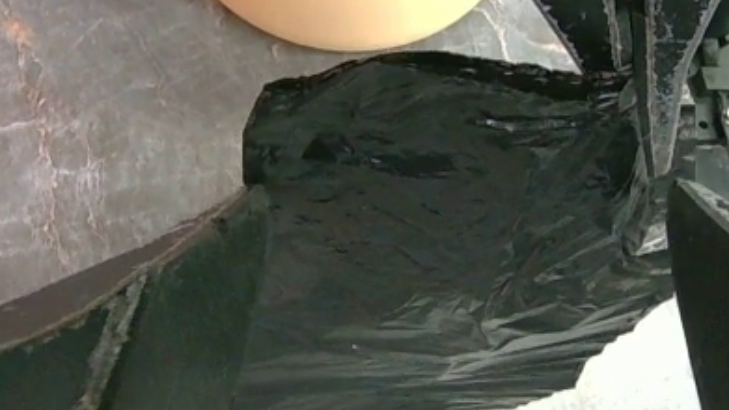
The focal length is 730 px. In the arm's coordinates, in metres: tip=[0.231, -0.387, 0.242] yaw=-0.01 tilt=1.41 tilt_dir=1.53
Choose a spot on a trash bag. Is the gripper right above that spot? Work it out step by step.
Trash bag: pixel (461, 202)
Where the gripper would land: (465, 202)
Error right in the image ≈ 0.000 m
Error up in the image ≈ 0.004 m
Image right, in the arm's axes = (cos(yaw), sin(yaw)) = (cos(-0.01), sin(-0.01)) = (1.000, -0.010)
Image up, in the arm's axes = (-sin(yaw), cos(yaw)) = (0.010, 1.000)
Move = error right * image right + error up * image up = 0.000 * (1.000, -0.010) + 0.004 * (0.010, 1.000) = (0.000, 0.004) m
New position = tip + move = (0.231, -0.387) + (0.000, 0.004) = (0.231, -0.383) m
Distance to move = sqrt(0.000^2 + 0.004^2) = 0.004 m
Lined up (within 0.02 m)? 0.004 < 0.02, so yes
